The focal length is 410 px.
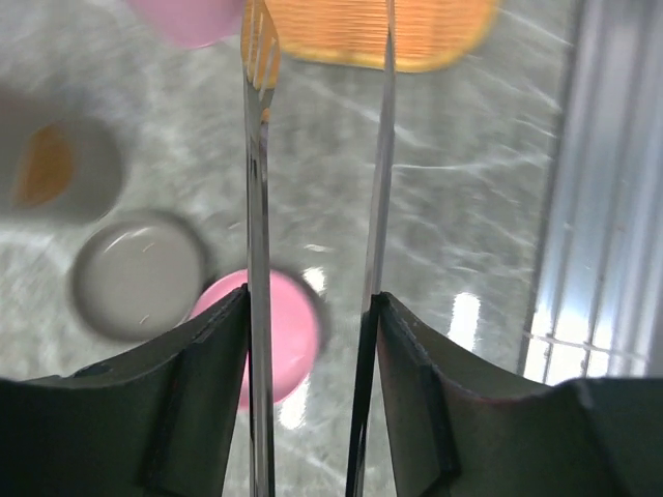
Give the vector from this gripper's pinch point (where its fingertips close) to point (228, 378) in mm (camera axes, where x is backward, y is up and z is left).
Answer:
(32, -19, 24)

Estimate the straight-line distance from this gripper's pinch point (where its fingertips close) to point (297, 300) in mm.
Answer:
194

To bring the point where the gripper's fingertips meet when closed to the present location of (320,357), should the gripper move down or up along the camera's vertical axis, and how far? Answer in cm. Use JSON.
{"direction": "down", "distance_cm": 7.4}

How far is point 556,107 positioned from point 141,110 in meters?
0.361

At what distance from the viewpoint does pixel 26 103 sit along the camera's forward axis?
281mm

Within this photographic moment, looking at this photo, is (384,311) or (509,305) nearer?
(384,311)

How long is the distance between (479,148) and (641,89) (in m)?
0.131

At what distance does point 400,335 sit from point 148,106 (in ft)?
1.182

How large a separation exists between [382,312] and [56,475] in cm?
9.9

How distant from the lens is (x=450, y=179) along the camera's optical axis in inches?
13.22

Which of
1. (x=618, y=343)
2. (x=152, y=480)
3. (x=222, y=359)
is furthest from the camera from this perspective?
(x=618, y=343)

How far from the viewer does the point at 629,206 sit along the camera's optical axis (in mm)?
317

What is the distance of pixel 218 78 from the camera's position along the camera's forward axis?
1.186 feet

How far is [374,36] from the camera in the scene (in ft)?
1.074

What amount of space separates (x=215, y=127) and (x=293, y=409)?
0.849ft

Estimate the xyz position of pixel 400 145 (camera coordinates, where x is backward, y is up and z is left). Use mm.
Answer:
(-341, 89, -59)

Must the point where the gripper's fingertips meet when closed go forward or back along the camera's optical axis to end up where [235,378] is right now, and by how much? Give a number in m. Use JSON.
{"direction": "back", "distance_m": 0.024}

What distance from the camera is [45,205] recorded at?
0.304 m

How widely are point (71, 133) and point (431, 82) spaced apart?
0.291m

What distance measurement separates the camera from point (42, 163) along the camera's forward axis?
0.284 metres

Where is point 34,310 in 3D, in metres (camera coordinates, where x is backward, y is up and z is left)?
(-0.386, -0.057, 0.284)

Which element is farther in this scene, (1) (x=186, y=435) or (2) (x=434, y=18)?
(2) (x=434, y=18)

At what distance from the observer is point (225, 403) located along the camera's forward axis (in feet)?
0.374

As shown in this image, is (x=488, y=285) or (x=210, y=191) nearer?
(x=488, y=285)

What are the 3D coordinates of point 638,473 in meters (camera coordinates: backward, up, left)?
(-0.029, -0.016, -0.022)

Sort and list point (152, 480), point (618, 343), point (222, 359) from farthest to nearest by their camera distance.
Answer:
point (618, 343), point (222, 359), point (152, 480)

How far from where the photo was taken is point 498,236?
0.331m
